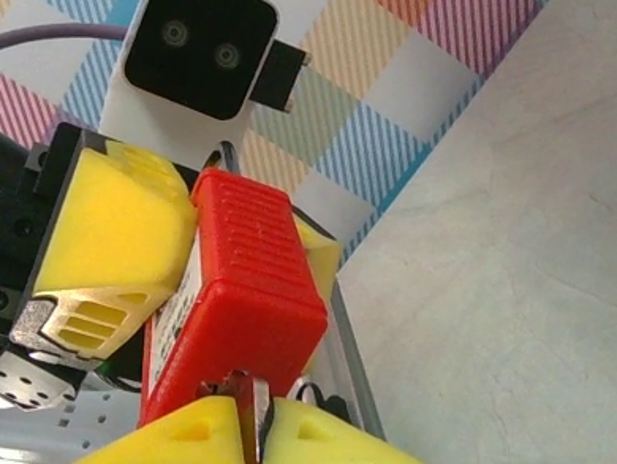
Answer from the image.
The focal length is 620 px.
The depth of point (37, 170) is 0.183 meters.
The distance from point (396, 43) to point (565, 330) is 0.361 meters.
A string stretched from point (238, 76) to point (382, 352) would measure 0.360 meters.
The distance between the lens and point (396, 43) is 0.628 meters.
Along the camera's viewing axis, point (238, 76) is 0.198 meters out.
